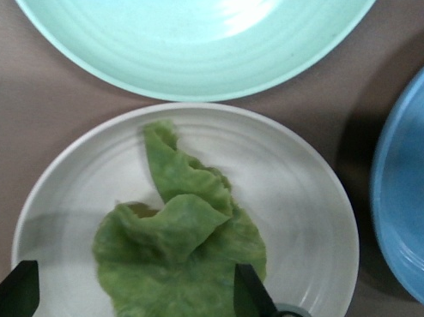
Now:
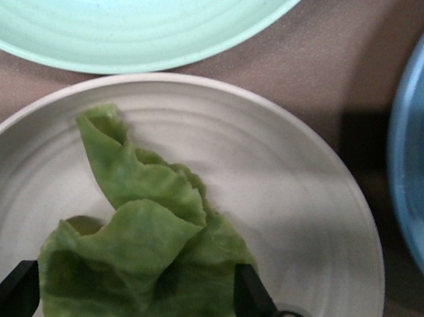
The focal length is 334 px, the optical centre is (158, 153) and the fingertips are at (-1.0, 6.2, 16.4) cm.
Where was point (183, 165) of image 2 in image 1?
[215, 168]
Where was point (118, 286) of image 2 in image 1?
[158, 256]
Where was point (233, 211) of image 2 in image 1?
[250, 206]
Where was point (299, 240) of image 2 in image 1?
[298, 231]
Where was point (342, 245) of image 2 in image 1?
[330, 237]
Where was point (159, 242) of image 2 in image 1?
[197, 226]
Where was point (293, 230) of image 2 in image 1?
[294, 223]
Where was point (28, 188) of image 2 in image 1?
[95, 177]
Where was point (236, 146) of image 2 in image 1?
[258, 158]
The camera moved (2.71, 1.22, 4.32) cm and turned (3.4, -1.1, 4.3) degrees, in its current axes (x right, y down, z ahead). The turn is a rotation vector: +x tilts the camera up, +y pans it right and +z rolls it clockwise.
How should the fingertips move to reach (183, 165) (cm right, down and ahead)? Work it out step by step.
Match in image 1: (215, 168)
Lens distortion: small
With the camera's turn undone = (215, 168) rotated by (-3.4, 1.1, -4.3) degrees = (224, 183)
Parallax in x = 224 - 183 = 41 px
Pixels from centre = 224 - 158 = 66 px
Depth = (focal length · move right - pixels from centre · move ahead) / parallax = (334 · 2.71 - 66 · 4.32) / 41 = (905.14 - 285.12) / 41 = 620.02 / 41 = 15.1 cm
Right of the camera = (x - centre x) · depth / focal length = (183 - 158) · 15.1 / 334 = 1.1 cm
Down from the camera = (y - centre y) · depth / focal length = (165 - 153) · 15.1 / 334 = 0.5 cm
From the fingertips = (right, down, depth) - fingertips = (1.1, 0.5, 15.1) - (-1.0, 6.2, 16.4) = (2.1, -5.7, -1.3) cm
If I closed now, would that point be between the fingertips? no
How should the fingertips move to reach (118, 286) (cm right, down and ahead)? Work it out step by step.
Match in image 1: (158, 256)
Lens distortion: small
With the camera's turn undone = (158, 256) rotated by (-3.4, 1.1, -4.3) degrees = (173, 278)
Parallax in x = 173 - 118 = 55 px
Pixels from centre = 173 - 158 = 15 px
Depth = (focal length · move right - pixels from centre · move ahead) / parallax = (334 · 2.71 - 15 · 4.32) / 55 = (905.14 - 64.8) / 55 = 840.34 / 55 = 15.3 cm
Right of the camera = (x - centre x) · depth / focal length = (118 - 158) · 15.3 / 334 = -1.8 cm
Down from the camera = (y - centre y) · depth / focal length = (286 - 153) · 15.3 / 334 = 6.1 cm
From the fingertips = (right, down, depth) - fingertips = (-1.8, 6.1, 15.3) - (-1.0, 6.2, 16.4) = (-0.8, -0.1, -1.1) cm
If I closed now, would that point be between the fingertips? yes
